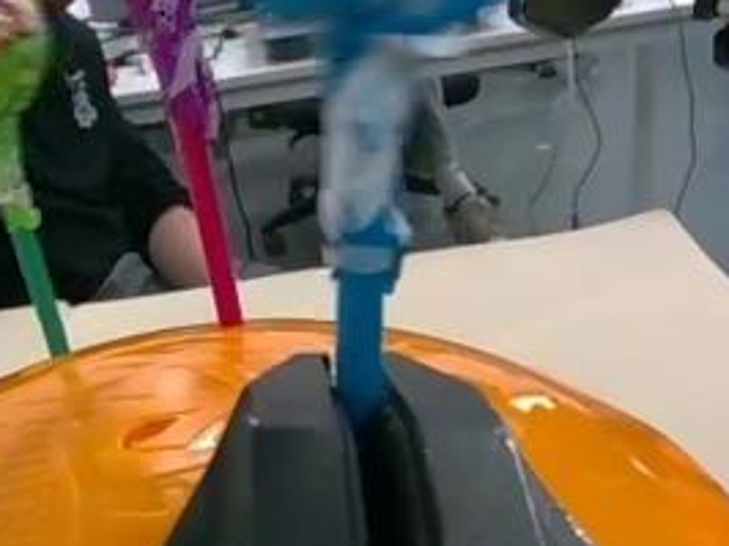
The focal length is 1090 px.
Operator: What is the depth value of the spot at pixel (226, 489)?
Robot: about 70 mm
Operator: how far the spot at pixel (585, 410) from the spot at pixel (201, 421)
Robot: about 63 mm
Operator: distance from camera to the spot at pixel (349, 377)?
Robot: about 86 mm
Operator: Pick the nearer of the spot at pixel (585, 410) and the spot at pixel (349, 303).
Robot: the spot at pixel (349, 303)
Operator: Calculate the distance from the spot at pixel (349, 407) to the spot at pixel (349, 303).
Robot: about 8 mm
